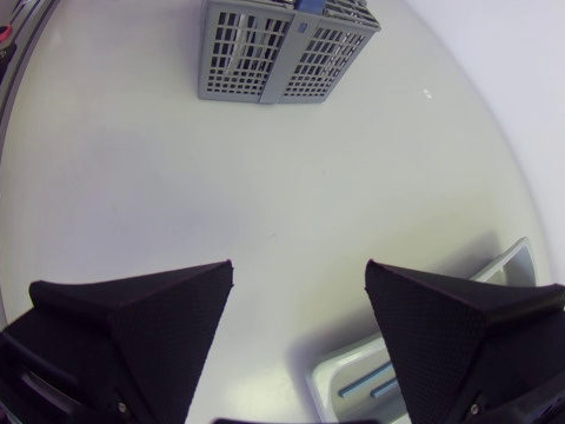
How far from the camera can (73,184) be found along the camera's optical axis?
182mm

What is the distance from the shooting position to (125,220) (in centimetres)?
19.0

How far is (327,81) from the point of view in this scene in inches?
10.00

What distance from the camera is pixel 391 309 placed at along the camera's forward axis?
8.7 cm

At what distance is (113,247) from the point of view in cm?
18.1

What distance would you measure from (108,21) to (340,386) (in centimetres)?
50.8

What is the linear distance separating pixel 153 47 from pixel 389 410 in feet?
1.473

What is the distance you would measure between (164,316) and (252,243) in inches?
5.98

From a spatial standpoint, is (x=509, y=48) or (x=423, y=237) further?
(x=509, y=48)

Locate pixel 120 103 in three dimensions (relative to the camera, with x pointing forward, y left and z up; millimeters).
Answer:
(217, 165, 106)

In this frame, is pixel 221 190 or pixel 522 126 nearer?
pixel 221 190

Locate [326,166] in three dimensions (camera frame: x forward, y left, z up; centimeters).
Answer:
(26.3, -4.4, 4.5)

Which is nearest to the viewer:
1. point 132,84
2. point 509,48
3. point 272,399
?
point 272,399

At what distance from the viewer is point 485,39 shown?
412 mm

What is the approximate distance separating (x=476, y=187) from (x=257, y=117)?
0.347 meters

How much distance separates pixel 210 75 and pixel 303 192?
0.454ft

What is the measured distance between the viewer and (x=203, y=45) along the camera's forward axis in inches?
7.15

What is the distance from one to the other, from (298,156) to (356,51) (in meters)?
0.120

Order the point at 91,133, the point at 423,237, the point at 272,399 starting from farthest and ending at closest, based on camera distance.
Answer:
the point at 423,237 → the point at 91,133 → the point at 272,399

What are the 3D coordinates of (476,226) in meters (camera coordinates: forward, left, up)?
(0.313, -0.277, -0.025)

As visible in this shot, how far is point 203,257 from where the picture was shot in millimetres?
201

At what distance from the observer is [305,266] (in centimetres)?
22.3

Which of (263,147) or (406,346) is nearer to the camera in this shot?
(406,346)
